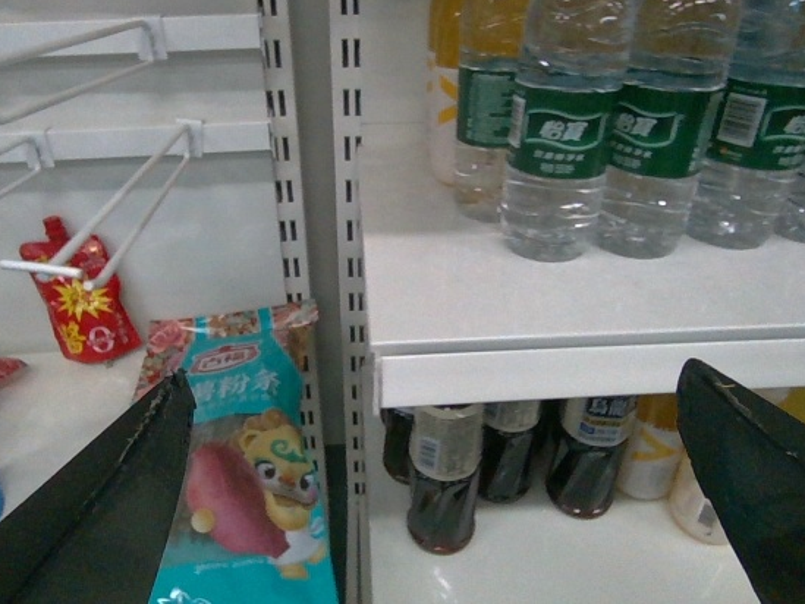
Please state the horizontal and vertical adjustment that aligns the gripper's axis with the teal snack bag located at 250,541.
Translate 4.1 inches to the left and 13.2 inches down.
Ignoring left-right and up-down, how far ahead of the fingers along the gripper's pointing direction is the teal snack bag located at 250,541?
The teal snack bag located at 250,541: 7.9 inches.
